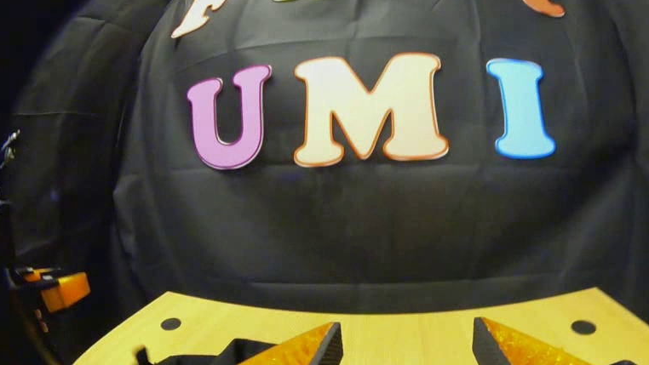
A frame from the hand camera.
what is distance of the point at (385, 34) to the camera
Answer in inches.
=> Roughly 24.9 in from the viewpoint.
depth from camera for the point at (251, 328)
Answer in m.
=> Close to 0.450 m.
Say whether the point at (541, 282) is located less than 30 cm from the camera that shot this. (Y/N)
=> N
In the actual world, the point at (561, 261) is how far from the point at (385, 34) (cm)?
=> Roughly 85.7 cm in a straight line.
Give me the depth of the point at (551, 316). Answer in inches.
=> The depth is 12.7 in.
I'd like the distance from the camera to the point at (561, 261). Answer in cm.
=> I'd estimate 54.0 cm.
